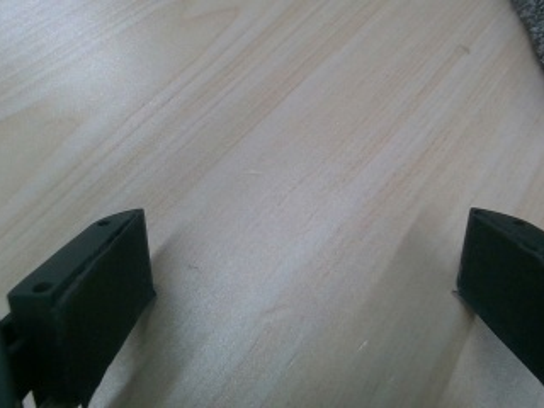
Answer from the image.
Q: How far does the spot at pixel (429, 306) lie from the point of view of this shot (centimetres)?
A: 9.9 cm.
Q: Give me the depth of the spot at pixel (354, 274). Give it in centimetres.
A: 10.3 cm.
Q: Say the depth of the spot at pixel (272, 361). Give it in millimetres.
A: 92 mm.
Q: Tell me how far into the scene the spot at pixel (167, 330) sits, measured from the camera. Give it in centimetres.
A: 9.5 cm.
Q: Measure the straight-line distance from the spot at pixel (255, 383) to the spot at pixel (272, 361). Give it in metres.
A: 0.007 m.
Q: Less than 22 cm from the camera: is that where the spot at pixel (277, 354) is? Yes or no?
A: Yes.
